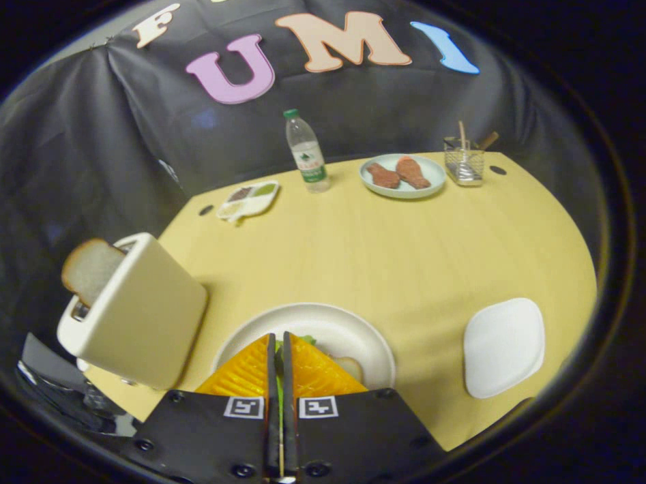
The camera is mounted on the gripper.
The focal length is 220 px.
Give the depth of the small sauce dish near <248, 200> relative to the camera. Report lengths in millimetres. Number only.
564

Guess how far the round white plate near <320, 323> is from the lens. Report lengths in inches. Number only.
10

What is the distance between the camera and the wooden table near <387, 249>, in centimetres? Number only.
35

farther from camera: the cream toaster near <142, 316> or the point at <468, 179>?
point at <468, 179>

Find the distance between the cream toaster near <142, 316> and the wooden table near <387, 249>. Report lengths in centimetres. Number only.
37

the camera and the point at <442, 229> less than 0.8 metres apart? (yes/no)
yes

